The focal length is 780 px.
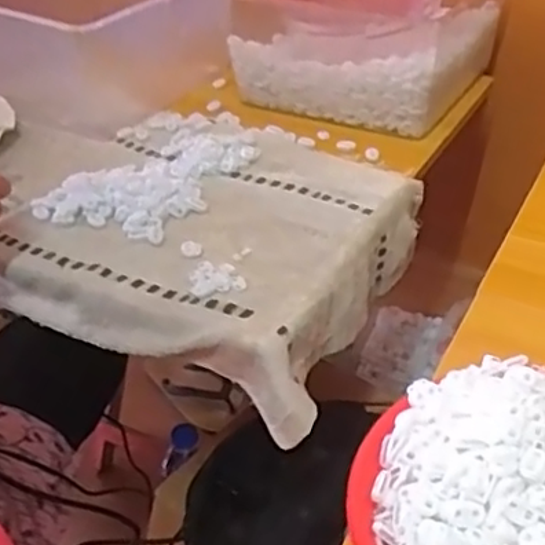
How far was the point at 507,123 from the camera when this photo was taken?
107.6 centimetres

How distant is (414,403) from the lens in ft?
1.692

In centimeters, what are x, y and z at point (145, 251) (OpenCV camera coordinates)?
(-11.6, -1.9, 72.7)

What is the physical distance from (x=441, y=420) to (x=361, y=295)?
243mm

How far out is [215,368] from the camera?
0.664 m

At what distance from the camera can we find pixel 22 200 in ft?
2.653

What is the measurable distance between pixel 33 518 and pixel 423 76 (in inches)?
22.25

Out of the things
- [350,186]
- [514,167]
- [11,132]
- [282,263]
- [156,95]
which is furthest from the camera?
[514,167]

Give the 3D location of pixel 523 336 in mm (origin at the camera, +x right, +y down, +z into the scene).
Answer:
(209, 53, 637)

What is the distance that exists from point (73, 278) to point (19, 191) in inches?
6.93

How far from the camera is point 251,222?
0.756 m

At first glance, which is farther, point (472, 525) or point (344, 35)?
point (344, 35)

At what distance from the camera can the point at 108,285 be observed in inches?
27.55

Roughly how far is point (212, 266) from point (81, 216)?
15.4 cm

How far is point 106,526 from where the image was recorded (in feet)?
3.300

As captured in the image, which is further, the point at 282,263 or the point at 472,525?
the point at 282,263

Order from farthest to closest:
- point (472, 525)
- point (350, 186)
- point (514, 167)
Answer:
1. point (514, 167)
2. point (350, 186)
3. point (472, 525)

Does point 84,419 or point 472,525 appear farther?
point 84,419

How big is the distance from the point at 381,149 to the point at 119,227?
0.293 m

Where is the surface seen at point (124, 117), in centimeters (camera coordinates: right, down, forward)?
(-17.3, -18.2, 94.3)

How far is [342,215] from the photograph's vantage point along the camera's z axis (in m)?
0.751

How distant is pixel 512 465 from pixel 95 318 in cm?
39.0

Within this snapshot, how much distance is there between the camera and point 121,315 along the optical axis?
688 mm
